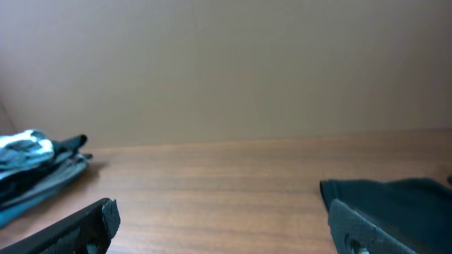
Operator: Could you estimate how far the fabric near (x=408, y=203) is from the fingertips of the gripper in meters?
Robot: about 0.382 metres
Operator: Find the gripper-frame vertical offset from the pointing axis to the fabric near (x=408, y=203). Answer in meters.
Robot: down: 0.177 metres
